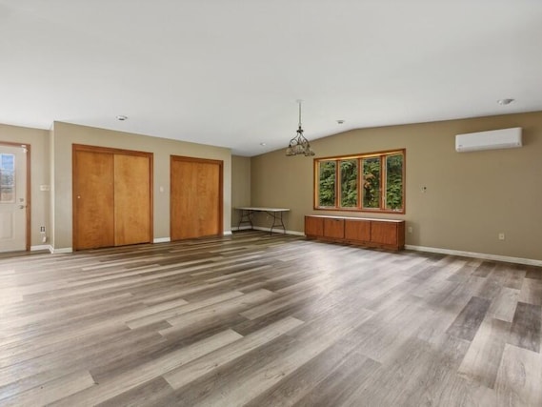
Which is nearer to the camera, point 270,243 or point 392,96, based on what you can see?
point 392,96

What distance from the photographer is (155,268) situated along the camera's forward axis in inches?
169

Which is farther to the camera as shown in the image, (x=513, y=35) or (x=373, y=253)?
(x=373, y=253)

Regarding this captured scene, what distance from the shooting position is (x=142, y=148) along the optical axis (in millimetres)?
6475

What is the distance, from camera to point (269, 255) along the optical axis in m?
5.27

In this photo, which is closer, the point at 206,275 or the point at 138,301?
the point at 138,301

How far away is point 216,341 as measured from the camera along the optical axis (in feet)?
7.13

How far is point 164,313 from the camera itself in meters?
2.68

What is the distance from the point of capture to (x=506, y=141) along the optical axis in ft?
15.9

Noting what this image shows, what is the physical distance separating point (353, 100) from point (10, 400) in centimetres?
503

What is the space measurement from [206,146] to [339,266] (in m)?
4.85

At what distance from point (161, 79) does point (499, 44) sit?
3.82m

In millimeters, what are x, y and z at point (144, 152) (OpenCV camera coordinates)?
(-2871, -1143, 6511)

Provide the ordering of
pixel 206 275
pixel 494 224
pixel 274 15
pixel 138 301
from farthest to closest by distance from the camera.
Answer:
pixel 494 224 > pixel 206 275 > pixel 138 301 > pixel 274 15

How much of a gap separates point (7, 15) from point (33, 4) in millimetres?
368

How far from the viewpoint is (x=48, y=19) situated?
2474 millimetres

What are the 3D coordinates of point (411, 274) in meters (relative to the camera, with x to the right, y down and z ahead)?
(2.00, 1.01, 4.16)

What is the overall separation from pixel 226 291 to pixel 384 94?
3.65 metres

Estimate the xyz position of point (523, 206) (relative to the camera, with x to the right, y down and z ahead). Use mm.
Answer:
(4256, 48, 4953)

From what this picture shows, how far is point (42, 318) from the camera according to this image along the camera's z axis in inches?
99.5

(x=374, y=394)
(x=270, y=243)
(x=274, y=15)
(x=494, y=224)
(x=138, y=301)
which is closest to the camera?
(x=374, y=394)

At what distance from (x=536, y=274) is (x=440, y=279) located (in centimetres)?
164

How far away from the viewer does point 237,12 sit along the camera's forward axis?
244 cm
